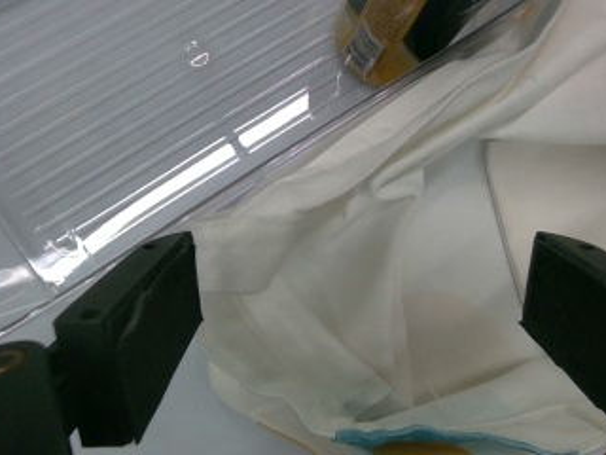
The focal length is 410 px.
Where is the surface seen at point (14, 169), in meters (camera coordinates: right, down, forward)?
(-0.143, -0.029, 0.209)

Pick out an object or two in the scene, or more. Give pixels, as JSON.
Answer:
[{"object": "clear tray", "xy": [108, 122]}]

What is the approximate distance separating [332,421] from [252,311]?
0.178 feet

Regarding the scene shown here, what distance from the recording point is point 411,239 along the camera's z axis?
9.18 inches

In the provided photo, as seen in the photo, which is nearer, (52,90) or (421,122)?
(421,122)

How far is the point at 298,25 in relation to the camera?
0.733 feet

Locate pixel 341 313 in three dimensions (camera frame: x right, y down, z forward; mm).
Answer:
(18, 39, 184)

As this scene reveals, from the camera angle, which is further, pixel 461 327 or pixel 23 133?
pixel 461 327

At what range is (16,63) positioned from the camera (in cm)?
20.9

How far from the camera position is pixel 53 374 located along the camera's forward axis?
2.50 inches

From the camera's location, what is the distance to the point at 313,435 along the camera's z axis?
214 millimetres

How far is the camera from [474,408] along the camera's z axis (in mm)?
185

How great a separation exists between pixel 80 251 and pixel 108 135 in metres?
0.061

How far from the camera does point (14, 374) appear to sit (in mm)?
60

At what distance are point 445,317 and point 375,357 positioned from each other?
0.245 feet

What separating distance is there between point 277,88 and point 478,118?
11.3cm

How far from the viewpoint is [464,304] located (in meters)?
0.236
